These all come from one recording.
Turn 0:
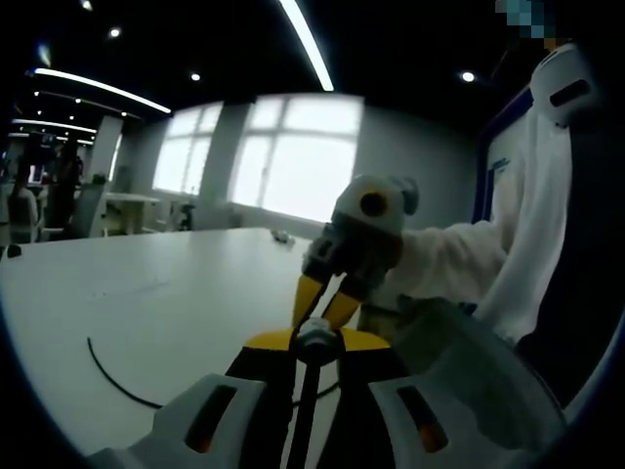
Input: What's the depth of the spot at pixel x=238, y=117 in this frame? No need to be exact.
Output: Its depth is about 2.7 m.
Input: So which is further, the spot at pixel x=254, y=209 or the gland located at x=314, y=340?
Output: The spot at pixel x=254, y=209 is more distant.
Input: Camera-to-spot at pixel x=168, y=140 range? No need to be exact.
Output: 3.2 m from the camera.
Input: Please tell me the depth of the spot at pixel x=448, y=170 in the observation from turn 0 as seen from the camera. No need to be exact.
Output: Close to 2.1 m.
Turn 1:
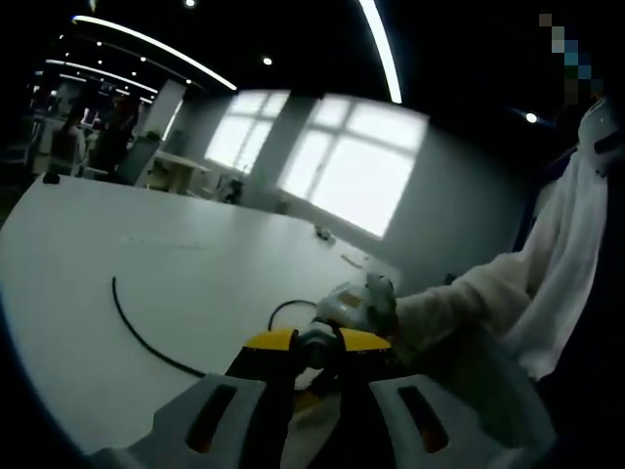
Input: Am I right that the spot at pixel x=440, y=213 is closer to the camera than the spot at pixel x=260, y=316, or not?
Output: no
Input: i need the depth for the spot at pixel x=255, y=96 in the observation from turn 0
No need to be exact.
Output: Around 2.6 m.
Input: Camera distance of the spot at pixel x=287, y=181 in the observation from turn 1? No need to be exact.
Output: Somewhere near 3.0 m.
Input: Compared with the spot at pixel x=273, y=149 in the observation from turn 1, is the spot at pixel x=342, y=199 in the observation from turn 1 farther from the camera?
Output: no
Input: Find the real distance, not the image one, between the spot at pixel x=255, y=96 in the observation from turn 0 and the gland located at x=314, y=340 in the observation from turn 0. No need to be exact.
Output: 3.5 m
